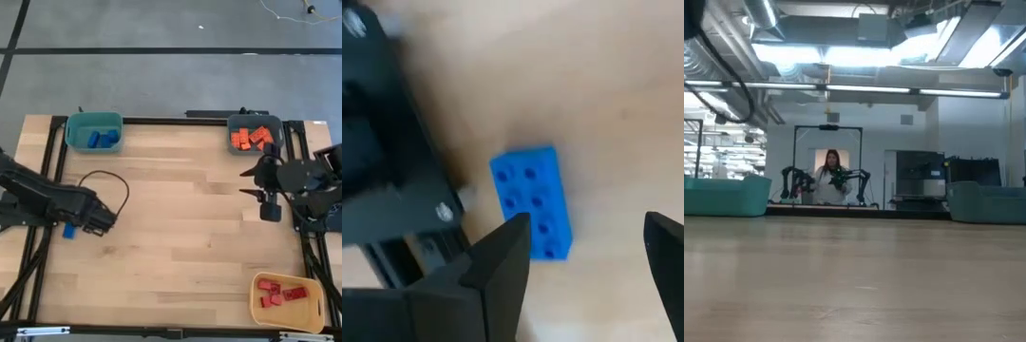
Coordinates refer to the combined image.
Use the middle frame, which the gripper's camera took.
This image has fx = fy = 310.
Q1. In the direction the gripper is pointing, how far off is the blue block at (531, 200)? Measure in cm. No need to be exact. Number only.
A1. 6

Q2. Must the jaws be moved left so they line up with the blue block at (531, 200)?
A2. yes

